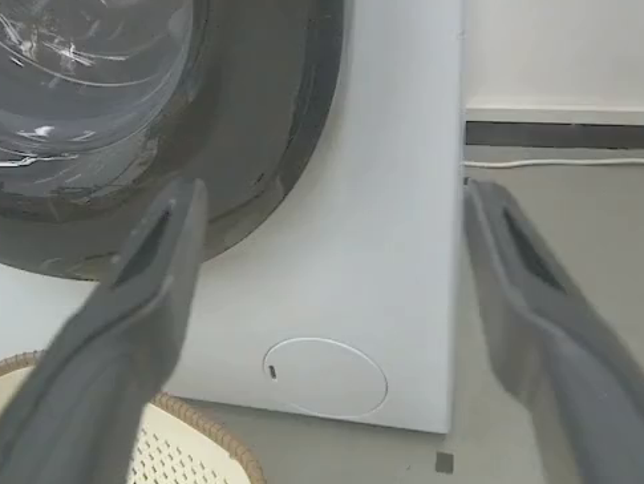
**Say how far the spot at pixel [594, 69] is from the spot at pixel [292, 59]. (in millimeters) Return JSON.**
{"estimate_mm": 711}

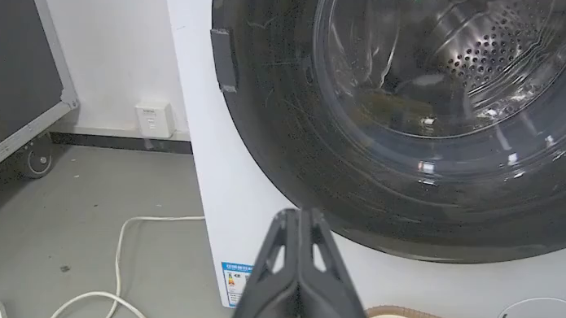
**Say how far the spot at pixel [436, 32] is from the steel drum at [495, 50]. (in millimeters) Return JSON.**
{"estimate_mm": 65}

